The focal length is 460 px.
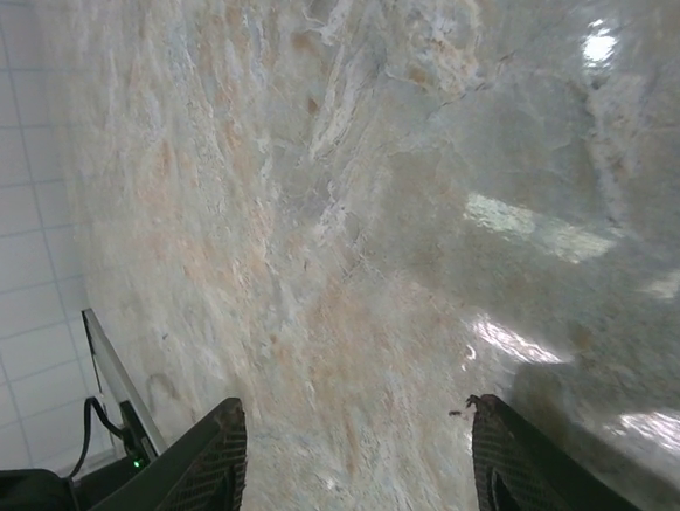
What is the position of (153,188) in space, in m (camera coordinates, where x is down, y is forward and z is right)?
(-0.038, 0.263, -0.106)

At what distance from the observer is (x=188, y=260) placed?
24.1cm

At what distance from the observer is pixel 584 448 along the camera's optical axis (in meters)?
0.068

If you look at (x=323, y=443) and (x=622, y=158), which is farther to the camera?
(x=323, y=443)

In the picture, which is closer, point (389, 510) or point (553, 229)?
point (553, 229)

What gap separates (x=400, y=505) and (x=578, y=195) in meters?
0.107

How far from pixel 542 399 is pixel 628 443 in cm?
1.5

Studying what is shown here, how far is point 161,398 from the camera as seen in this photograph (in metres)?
0.385

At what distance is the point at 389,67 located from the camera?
9.9 cm

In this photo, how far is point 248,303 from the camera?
0.632 ft

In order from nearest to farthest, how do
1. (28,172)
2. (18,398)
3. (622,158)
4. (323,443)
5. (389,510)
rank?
(622,158) → (389,510) → (323,443) → (28,172) → (18,398)

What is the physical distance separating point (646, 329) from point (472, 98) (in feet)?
0.161

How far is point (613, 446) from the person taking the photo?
78 mm

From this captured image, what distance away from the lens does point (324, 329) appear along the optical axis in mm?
147

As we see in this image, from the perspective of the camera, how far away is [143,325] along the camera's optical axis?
1.230 feet

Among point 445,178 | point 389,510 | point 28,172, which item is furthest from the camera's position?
point 28,172

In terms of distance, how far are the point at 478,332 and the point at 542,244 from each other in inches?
1.00

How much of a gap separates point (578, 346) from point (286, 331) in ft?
0.359

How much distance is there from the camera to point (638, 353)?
71 mm

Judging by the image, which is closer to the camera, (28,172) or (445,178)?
(445,178)

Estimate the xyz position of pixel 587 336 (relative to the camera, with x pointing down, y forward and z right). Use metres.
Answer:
(0.014, 0.077, 0.042)

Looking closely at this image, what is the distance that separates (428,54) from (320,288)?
3.02 inches

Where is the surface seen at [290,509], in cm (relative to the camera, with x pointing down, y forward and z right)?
(11.5, 20.8, -2.3)
